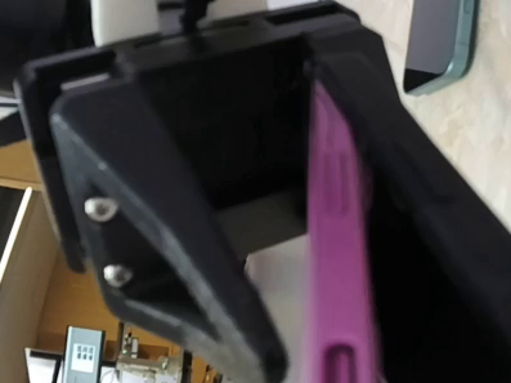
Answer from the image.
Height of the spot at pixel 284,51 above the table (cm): 10.2
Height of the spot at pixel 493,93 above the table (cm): 0.0
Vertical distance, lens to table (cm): 12.3
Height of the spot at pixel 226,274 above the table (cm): 11.2
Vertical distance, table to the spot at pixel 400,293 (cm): 8.9
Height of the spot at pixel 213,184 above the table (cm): 11.3
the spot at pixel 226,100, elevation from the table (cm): 11.4
